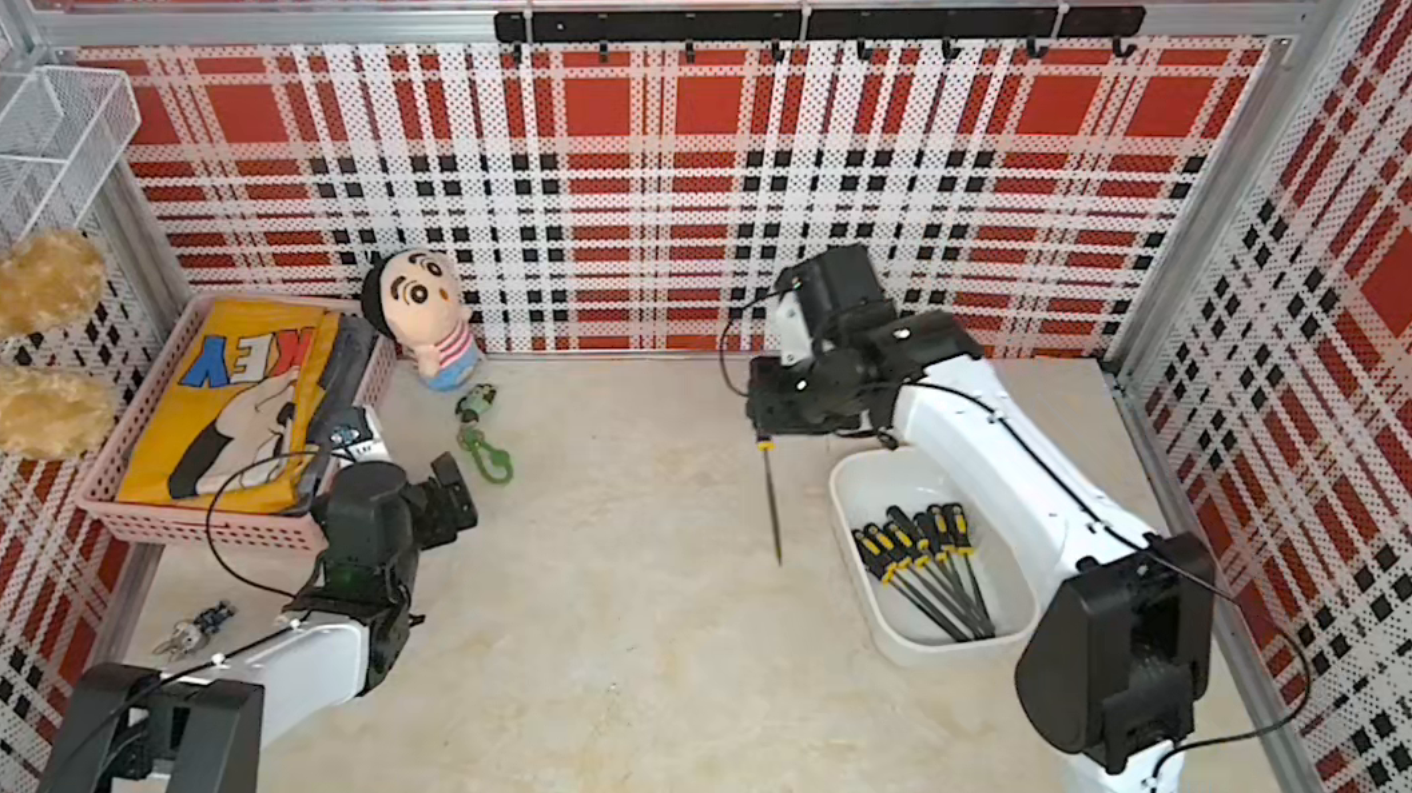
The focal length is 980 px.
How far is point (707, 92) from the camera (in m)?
1.000
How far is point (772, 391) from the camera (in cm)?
84.8
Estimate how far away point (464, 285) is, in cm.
121.3
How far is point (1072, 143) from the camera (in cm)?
105.2
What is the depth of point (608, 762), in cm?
90.7
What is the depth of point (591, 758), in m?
0.915
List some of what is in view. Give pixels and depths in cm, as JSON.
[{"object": "cartoon boy plush doll", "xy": [421, 299], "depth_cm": 110.2}, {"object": "green keychain toy", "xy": [496, 463], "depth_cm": 114.0}]
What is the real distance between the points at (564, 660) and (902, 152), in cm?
65.3
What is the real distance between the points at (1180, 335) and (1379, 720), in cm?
49.2
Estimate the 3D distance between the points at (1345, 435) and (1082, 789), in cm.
54.8
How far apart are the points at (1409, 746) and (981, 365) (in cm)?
55.7
